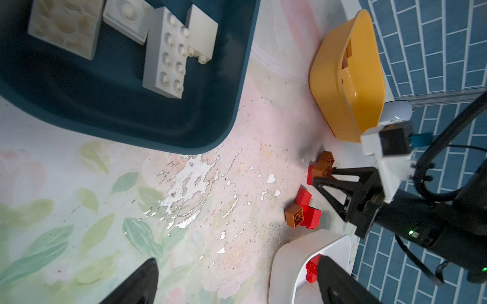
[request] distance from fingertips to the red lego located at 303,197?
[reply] 11.8 in
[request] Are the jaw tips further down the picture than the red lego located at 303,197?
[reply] yes
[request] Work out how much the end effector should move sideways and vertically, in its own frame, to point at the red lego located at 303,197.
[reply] 5.4 in right, then 5.4 in down
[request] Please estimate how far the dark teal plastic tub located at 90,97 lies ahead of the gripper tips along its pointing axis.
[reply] 3.8 in
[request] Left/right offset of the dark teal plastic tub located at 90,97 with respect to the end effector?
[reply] 5.1 in left
